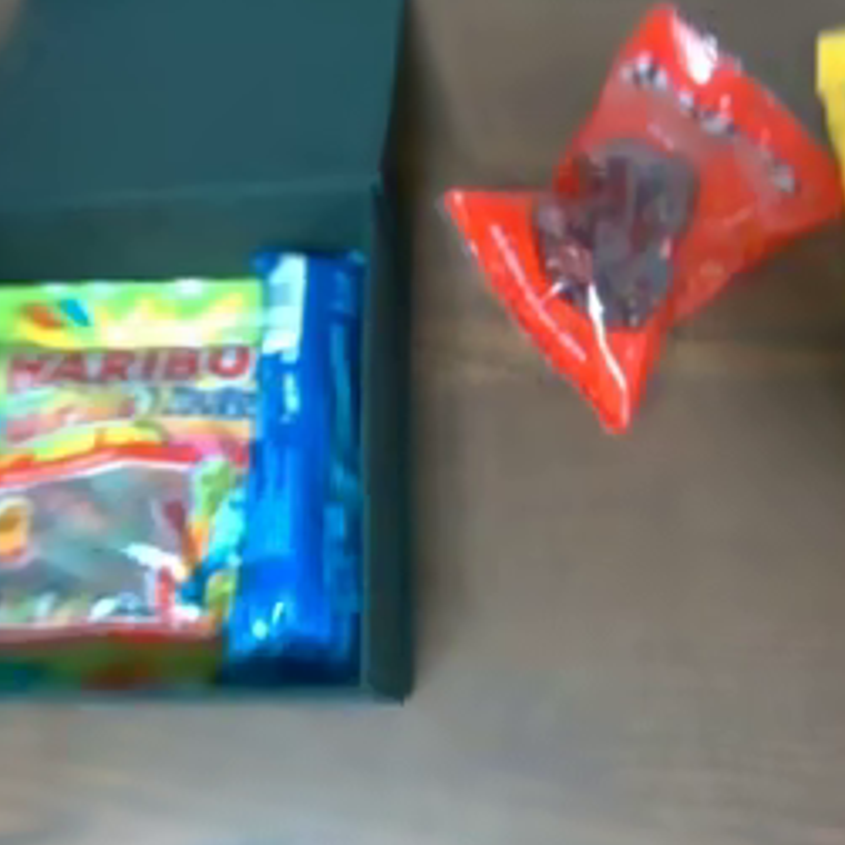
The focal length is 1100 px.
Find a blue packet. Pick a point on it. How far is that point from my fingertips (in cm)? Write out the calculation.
Where the fingertips would meet: pixel (391, 742), depth ≈ 9.5 cm
Blue packet: pixel (294, 587), depth ≈ 37.7 cm
Forward = object depth - fingertip depth = 37.7 - 9.5 = 28.2 cm
Right of the fingertips ≈ -3.4 cm
Down from the fingertips ≈ 5.0 cm
Distance = sqrt(forward^2 + right^2 + down^2) = sqrt(28.2^2 + (-3.4)^2 + 5.0^2) = 28.8 cm
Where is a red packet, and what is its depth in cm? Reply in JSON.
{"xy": [698, 176], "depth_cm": 42.9}
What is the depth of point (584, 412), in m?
0.442
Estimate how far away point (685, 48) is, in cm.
45.6
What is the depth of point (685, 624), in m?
0.408
